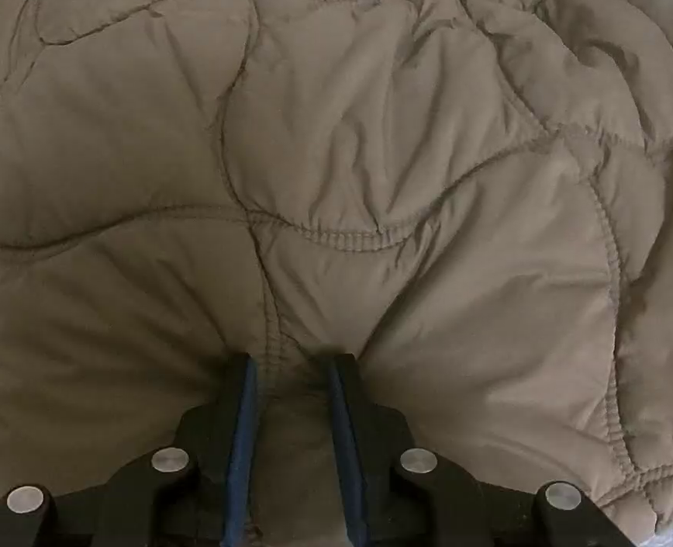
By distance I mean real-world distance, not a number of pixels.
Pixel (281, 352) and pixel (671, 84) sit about 6 inches from each other.
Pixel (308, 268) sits 5 inches from the camera.
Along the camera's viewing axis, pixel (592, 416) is 4 inches out.
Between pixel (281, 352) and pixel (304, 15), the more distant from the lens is pixel (304, 15).
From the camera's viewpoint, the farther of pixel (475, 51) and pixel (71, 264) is pixel (475, 51).
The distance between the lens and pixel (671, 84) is 5 inches.
